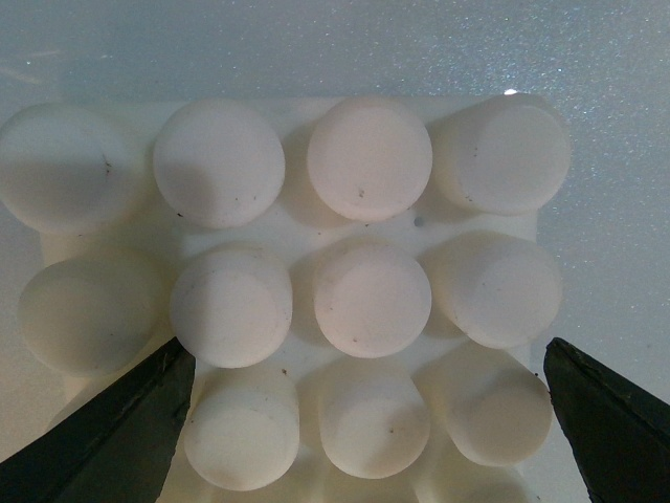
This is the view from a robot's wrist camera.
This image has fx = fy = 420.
camera range to the point at (351, 145) = 8 centimetres
the point at (117, 193) distance to camera = 8 centimetres
3D distance between the point at (158, 30) and the point at (351, 145) = 6 centimetres
the point at (322, 278) to the point at (35, 324) dist = 6 centimetres
